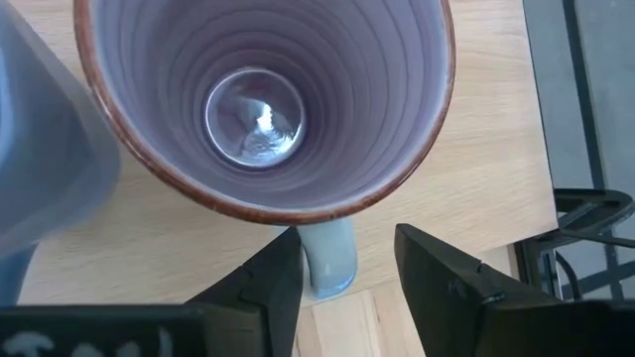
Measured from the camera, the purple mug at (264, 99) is 14.4 cm away.
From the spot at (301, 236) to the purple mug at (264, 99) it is 7.5 cm.
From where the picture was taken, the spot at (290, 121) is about 14.6 cm away.
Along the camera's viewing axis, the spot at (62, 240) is 14.5 cm out.
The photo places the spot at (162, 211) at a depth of 15.7 cm.
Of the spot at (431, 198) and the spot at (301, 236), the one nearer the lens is the spot at (301, 236).
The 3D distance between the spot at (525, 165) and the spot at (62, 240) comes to 27.3 cm.
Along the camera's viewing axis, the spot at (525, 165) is 22.1 cm out.
